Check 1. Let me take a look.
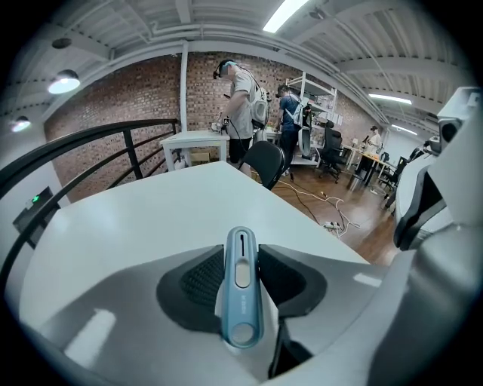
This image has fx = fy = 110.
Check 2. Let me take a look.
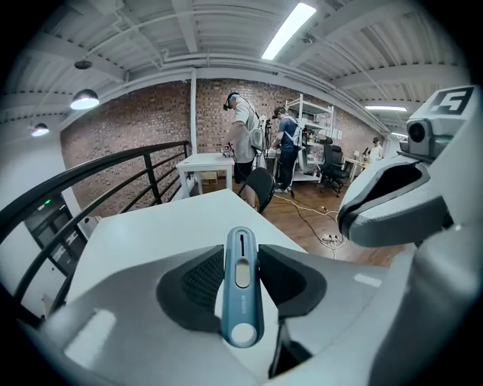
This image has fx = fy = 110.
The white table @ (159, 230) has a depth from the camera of 0.30m.
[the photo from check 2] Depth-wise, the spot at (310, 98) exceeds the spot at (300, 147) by 0.54m.
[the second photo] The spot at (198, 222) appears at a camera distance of 0.35m.
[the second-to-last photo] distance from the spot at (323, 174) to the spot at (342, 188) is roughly 0.59m
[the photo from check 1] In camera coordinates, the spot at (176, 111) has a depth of 1.86m.
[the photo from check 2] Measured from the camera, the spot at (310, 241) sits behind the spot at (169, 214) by 0.79m.
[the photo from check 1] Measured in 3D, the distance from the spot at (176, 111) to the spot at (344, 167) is 4.94m.
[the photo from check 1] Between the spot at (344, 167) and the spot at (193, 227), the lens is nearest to the spot at (193, 227).
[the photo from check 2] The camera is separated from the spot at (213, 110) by 2.18m.
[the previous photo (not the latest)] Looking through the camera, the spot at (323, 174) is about 2.33m away.
